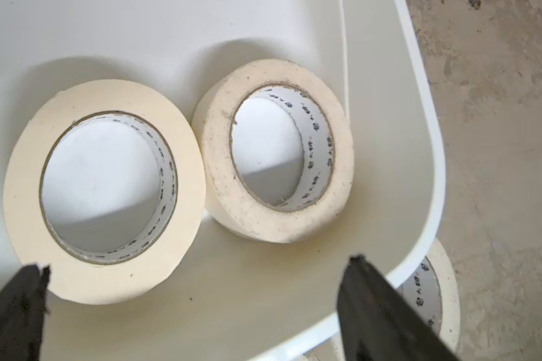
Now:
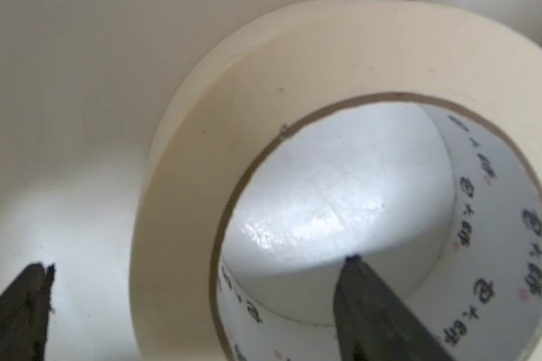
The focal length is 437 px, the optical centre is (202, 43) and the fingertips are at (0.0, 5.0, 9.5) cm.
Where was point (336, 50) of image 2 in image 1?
[96, 93]
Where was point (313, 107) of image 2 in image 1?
[86, 114]
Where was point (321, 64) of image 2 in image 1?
[89, 98]
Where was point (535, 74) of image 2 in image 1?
[166, 107]
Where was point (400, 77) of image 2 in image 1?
[119, 104]
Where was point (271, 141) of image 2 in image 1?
[69, 126]
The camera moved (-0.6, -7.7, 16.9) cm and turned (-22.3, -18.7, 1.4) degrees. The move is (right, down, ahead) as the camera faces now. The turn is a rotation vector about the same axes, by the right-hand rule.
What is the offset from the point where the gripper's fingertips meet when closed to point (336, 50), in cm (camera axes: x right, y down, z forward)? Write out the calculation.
Match in image 1: (96, 93)
Lens distortion: small, but non-square pixels can throw off triangulation
Estimated depth ≈ 9.3 cm
Right of the camera = (x − centre x) × depth ÷ focal length = (336 − 202) × 9.3 ÷ 437 = 2.9 cm
Down from the camera = (y − centre y) × depth ÷ focal length = (50 − 43) × 9.3 ÷ 437 = 0.1 cm
Offset = (right, down, depth) − fingertips = (2.9, 0.1, 9.3) − (0.0, 5.0, 9.5) = (2.9, -4.9, -0.2) cm
Would the fingertips close on that exact spot? no
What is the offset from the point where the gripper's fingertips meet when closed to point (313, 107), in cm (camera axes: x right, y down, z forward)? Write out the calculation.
Match in image 1: (86, 114)
Lens distortion: small
Corrected for the turn = (86, 114) rotated by (22.3, 18.7, -1.4) degrees = (232, -59)
Disparity in y = -59 − 107 = -166 px
Pixels from centre = -59 − 43 = -102 px
Depth = (focal length × move down − pixels from centre × move ahead) ÷ disparity = (437 × (-7.7) − (-102) × 16.9) ÷ (-166) = (-3364.9 − (-1723.8)) ÷ (-166) = -1641.1 ÷ (-166) = 9.9 cm
Right of the camera = (x − centre x) × depth ÷ focal length = (313 − 202) × 9.9 ÷ 437 = 2.5 cm
Down from the camera = (y − centre y) × depth ÷ focal length = (107 − 43) × 9.9 ÷ 437 = 1.4 cm
Offset = (right, down, depth) − fingertips = (2.5, 1.4, 9.9) − (0.0, 5.0, 9.5) = (2.5, -3.6, 0.4) cm
Would the fingertips close on that exact spot? no
